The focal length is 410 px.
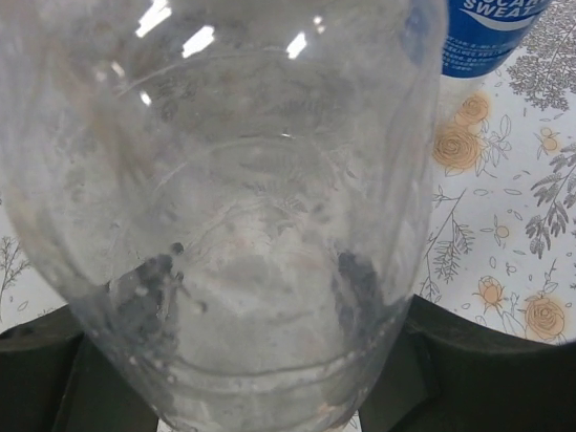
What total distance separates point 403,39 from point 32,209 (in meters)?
0.30

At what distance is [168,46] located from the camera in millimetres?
294

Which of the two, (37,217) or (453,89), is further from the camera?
(37,217)

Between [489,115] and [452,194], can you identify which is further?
[489,115]

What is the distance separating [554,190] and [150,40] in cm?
32.8

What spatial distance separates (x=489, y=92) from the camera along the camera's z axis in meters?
0.36

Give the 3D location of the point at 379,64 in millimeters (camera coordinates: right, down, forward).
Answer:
(65, -109, 296)

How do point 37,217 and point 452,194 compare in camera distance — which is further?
point 452,194

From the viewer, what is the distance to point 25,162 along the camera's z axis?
29.3cm

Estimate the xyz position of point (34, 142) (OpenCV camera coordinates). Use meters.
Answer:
(-0.189, -0.055, 0.292)

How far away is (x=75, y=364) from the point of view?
2.80 inches

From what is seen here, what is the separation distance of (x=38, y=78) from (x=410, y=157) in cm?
28.9

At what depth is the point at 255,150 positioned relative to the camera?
28.1 cm

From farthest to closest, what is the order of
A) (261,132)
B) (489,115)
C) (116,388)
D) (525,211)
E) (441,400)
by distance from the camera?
1. (489,115)
2. (525,211)
3. (261,132)
4. (116,388)
5. (441,400)

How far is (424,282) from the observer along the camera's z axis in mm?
304

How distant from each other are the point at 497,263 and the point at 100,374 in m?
0.30

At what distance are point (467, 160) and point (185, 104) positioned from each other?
0.22m

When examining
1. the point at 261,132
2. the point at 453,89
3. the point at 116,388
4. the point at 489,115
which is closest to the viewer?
the point at 116,388

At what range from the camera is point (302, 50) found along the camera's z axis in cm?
29.9

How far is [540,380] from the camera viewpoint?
0.05m

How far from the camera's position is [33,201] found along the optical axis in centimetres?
29.0

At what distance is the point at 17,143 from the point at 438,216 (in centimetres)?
32.5

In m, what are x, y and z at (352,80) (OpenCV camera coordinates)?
(0.046, -0.098, 0.299)
